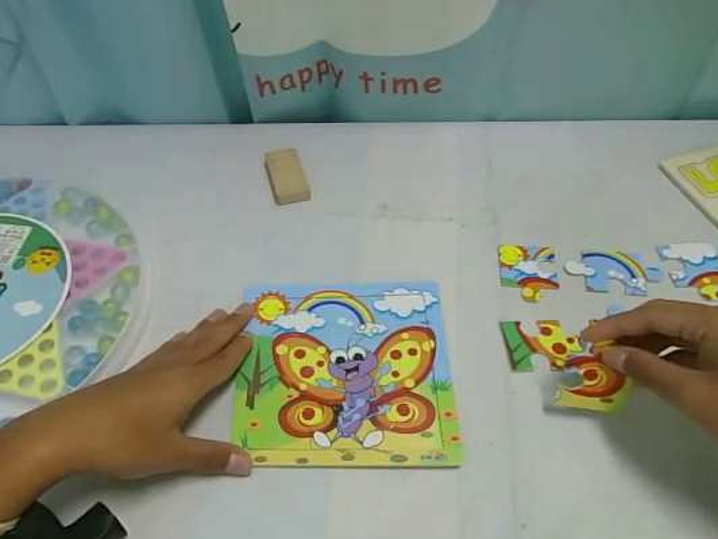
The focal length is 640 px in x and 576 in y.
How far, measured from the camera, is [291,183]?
1.808ft

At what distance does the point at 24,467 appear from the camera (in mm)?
322

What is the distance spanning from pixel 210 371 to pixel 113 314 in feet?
0.353

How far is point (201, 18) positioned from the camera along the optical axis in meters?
0.510

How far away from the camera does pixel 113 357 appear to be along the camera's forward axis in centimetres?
44.9

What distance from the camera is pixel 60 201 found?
0.537 meters

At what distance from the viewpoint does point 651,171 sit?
57.5cm

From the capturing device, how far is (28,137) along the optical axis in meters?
0.606

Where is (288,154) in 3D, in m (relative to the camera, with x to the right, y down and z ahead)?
(-0.065, -0.116, 0.574)

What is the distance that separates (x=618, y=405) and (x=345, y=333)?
181 millimetres

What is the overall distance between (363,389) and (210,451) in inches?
4.44

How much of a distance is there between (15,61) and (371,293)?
40.7cm

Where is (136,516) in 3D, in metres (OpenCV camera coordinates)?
(-0.139, 0.171, 0.402)

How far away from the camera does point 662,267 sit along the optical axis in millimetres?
513

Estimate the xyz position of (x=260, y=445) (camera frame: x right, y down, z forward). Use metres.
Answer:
(-0.065, 0.126, 0.422)

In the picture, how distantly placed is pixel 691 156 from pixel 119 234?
49.7 cm

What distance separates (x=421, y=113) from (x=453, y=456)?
35.5 cm

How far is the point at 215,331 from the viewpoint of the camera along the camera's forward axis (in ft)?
1.501

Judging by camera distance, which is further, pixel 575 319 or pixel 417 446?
pixel 575 319
